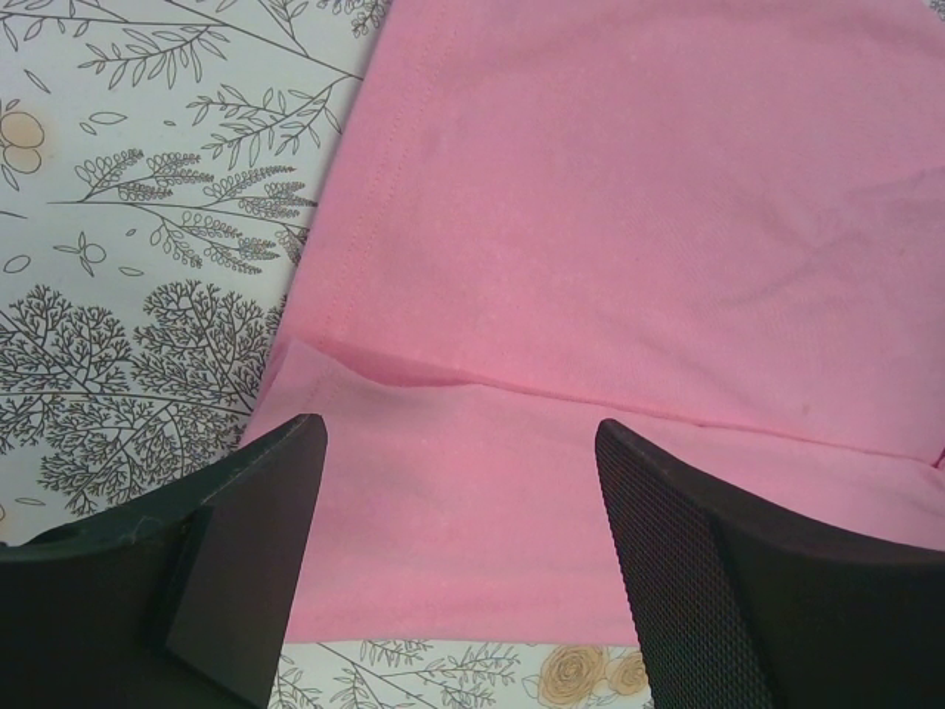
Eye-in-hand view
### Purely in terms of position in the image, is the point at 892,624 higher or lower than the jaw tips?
Lower

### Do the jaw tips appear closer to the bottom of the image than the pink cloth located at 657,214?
Yes

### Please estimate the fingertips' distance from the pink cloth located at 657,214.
About 5.9 in

